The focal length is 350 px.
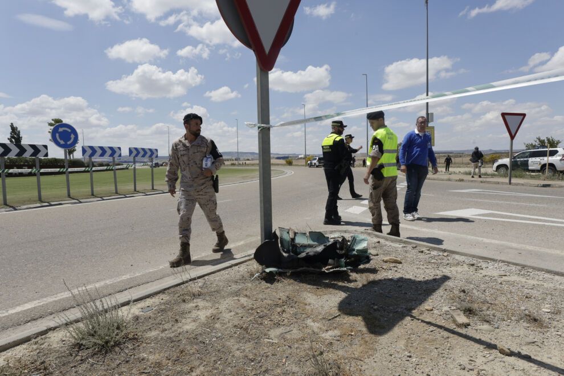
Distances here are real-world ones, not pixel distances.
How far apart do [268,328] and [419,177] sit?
17.2 ft

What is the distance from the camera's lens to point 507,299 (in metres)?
2.59

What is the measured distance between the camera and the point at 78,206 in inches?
387

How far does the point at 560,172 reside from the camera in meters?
19.4

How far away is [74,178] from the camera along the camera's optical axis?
25672 mm

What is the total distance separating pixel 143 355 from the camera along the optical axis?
2.06 metres

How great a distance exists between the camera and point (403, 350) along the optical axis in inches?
80.1

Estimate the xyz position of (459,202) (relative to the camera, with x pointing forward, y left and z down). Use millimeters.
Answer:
(9320, -4673, 383)

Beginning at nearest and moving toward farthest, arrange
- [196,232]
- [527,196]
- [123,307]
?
1. [123,307]
2. [196,232]
3. [527,196]

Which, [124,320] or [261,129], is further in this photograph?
[261,129]

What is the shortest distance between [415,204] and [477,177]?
531 inches

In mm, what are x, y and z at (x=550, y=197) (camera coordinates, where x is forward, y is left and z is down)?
(9992, -7582, 281)

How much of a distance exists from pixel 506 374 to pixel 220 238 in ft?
11.9

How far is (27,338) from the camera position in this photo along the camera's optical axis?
7.69 ft

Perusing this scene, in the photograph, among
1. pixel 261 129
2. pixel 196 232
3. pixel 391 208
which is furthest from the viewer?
pixel 196 232

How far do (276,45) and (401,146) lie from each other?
14.2 feet

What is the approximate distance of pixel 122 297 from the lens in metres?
2.94

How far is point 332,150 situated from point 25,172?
12046mm

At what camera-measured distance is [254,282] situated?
122 inches

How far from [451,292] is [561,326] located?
2.23ft

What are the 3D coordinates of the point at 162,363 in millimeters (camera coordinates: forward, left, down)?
(1980, 671, 983)

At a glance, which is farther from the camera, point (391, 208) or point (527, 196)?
point (527, 196)

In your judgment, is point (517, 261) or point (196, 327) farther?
point (517, 261)
